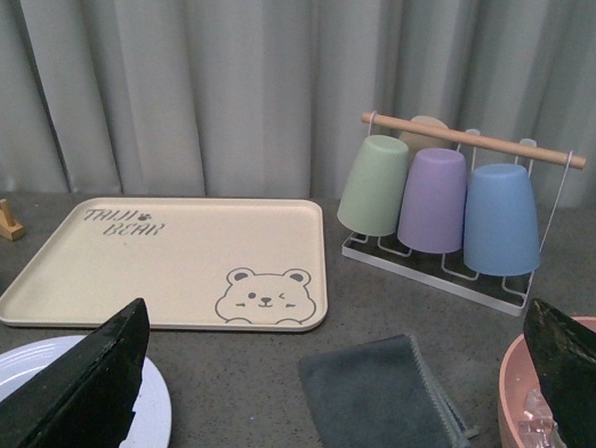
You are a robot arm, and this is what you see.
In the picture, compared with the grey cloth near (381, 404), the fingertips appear higher.
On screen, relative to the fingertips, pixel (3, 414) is lower.
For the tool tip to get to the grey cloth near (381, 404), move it 73 millimetres to the right, 285 millimetres down and 188 millimetres forward.
